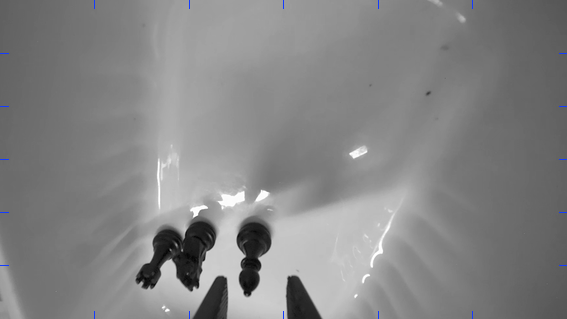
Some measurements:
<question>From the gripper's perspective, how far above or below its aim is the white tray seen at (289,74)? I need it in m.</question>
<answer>0.076 m up</answer>
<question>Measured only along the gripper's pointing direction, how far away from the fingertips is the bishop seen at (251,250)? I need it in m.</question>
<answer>0.021 m</answer>
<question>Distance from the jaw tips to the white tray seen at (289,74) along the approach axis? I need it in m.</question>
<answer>0.041 m</answer>
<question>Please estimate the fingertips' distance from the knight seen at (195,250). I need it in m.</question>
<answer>0.040 m</answer>
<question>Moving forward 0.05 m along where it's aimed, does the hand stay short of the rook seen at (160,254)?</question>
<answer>no</answer>
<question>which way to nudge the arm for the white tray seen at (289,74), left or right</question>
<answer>right</answer>
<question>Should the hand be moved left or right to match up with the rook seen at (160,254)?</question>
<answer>left</answer>
